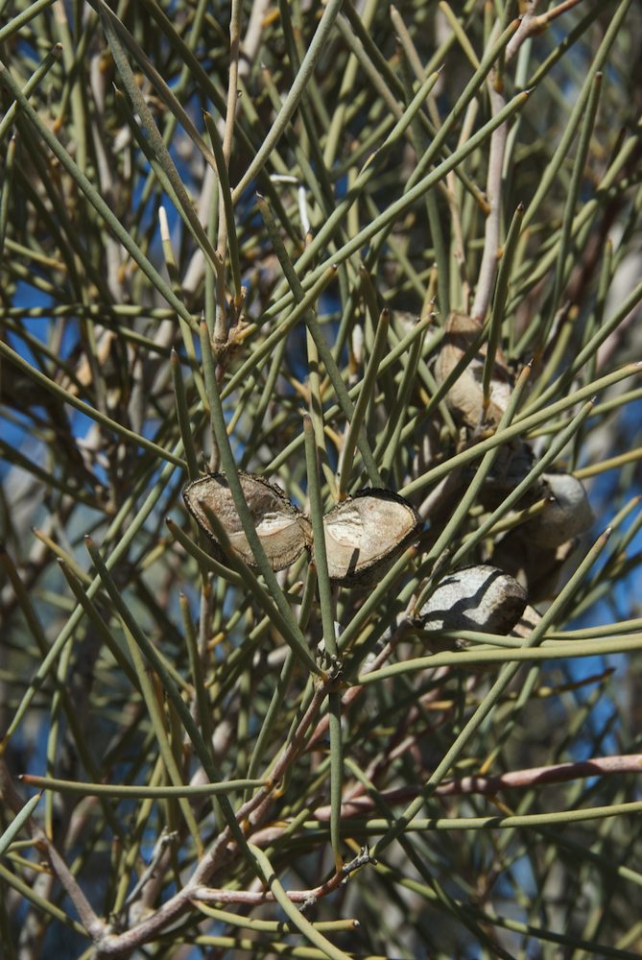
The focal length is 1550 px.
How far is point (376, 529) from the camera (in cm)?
25.3
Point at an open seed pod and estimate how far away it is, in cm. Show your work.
Position in the image: (264, 515)
Opposite edges: (187, 485), (307, 545)
Apparent size = sqrt((307 - 187)**2 + (545 - 485)**2) = 134 px
Real size ~ 2.2 cm
Distance = focal length * real size / apparent size = 1550 * 2.2 / 134 = 25.4 cm
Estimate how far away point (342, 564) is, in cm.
25.4
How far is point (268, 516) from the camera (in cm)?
25.5
